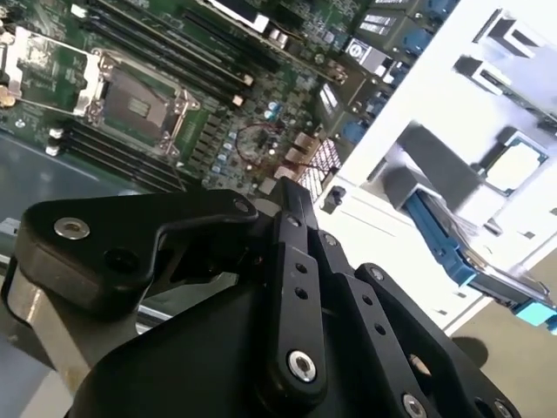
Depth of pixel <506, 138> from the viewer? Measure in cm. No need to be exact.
about 35cm
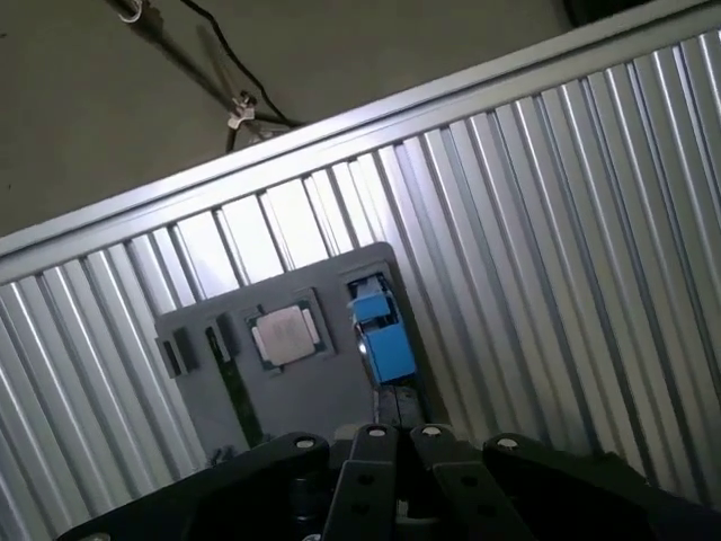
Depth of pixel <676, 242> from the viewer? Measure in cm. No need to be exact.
about 38cm
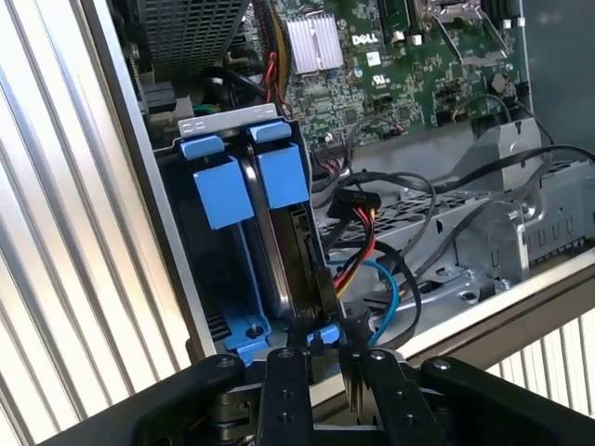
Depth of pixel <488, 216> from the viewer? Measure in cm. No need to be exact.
about 25cm
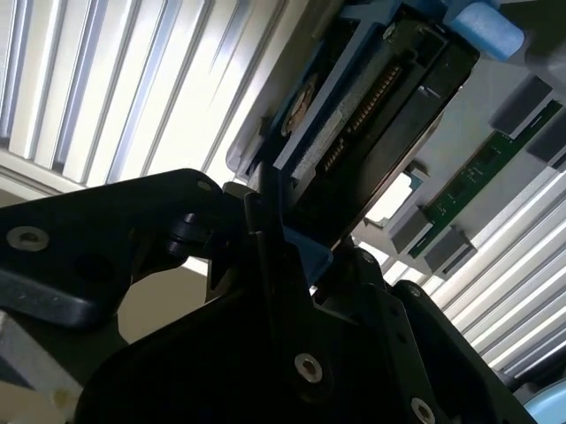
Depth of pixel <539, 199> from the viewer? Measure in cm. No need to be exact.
about 28cm
